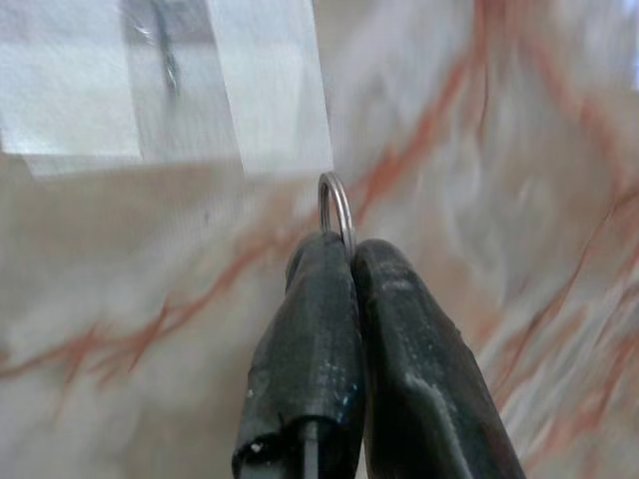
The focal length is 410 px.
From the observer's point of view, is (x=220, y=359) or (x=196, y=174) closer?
(x=196, y=174)

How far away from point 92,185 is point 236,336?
77 mm

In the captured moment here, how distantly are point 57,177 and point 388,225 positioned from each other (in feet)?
0.404

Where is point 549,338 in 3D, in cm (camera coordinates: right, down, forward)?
(14.9, 6.7, 25.6)

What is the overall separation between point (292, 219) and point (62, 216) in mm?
75

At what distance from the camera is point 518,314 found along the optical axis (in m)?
0.234

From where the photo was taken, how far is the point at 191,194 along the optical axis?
0.137 metres

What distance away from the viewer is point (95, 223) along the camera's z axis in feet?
0.419

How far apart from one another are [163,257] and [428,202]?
0.114 m

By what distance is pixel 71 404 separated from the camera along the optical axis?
144 mm

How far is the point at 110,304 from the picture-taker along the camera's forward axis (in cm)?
13.8

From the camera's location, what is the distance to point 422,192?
0.588 feet

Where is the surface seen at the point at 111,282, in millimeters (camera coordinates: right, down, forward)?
(-68, 17, 136)

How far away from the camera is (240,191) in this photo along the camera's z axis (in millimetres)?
144

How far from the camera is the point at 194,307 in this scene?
15.0 centimetres

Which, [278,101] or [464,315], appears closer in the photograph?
[278,101]

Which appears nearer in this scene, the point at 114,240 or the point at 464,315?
the point at 114,240
